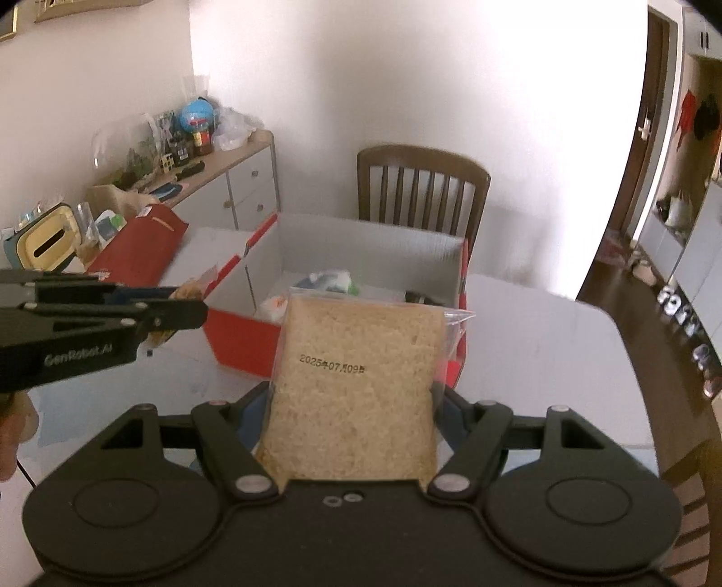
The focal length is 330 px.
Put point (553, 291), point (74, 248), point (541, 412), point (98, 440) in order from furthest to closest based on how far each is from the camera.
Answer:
1. point (553, 291)
2. point (74, 248)
3. point (541, 412)
4. point (98, 440)

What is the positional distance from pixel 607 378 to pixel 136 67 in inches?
56.93

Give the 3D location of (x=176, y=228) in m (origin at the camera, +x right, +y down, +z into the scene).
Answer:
(-0.358, -0.162, 0.601)

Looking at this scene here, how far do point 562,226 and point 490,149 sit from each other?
394 millimetres

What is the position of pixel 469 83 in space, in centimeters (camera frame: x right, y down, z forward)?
(35.7, -69.1, 82.1)

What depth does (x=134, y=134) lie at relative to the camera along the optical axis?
0.770m

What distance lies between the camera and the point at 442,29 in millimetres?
722

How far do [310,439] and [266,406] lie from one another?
0.066 feet

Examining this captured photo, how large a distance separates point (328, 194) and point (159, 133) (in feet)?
2.211

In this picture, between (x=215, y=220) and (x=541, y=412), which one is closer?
(x=541, y=412)

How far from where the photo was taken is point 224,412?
0.298ft

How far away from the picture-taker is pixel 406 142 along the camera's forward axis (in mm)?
1019

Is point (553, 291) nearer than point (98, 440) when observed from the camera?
No

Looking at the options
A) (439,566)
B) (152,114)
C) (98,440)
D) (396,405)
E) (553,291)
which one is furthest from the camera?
(553,291)

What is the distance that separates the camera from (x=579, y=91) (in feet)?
2.296

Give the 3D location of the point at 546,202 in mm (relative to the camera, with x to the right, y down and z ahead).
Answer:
(675, -369, 991)

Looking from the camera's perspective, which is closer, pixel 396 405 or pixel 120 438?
pixel 120 438

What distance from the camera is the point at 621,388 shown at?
35.5cm

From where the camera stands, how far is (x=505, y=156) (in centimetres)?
94.3

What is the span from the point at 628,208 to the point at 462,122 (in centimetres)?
239.8

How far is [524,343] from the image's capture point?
0.425 meters

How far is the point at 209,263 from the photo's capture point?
569 millimetres

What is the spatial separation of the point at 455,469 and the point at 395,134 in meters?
1.136
